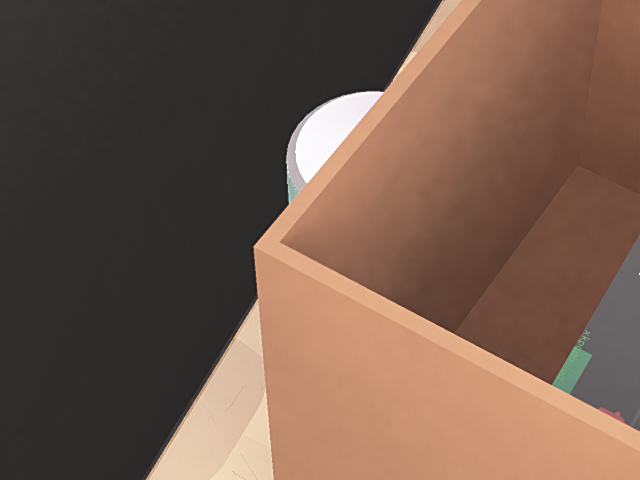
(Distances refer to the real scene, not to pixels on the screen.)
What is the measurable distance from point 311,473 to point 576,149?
258 millimetres

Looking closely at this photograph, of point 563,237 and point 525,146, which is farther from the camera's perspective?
point 563,237

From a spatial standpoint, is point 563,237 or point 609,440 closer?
point 609,440

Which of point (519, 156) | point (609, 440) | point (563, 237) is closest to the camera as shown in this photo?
point (609, 440)

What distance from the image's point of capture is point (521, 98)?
750 mm

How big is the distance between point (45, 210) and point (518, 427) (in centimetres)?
89.5

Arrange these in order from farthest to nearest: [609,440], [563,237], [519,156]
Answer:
[563,237] > [519,156] > [609,440]

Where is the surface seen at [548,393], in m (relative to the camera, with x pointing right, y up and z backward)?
(0.071, -0.048, -0.551)

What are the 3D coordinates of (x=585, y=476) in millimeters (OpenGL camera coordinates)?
(85, -76, -567)

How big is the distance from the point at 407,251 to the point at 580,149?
194mm

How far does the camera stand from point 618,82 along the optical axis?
822 millimetres

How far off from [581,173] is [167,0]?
683mm

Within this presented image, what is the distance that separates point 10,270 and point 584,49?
70.5cm

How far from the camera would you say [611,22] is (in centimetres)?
79.6

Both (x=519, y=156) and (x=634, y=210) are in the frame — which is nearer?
(x=519, y=156)

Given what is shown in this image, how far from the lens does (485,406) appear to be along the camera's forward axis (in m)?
0.573

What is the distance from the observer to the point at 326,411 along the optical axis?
0.642 meters

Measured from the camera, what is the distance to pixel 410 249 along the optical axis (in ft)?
2.336

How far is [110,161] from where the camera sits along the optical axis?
1498 mm

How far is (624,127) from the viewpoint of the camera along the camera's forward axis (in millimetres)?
842

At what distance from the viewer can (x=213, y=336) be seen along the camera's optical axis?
190.7 centimetres

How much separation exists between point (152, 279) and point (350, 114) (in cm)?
93.8

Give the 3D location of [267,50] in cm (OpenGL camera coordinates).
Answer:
(-5.2, 18.7, -175.1)
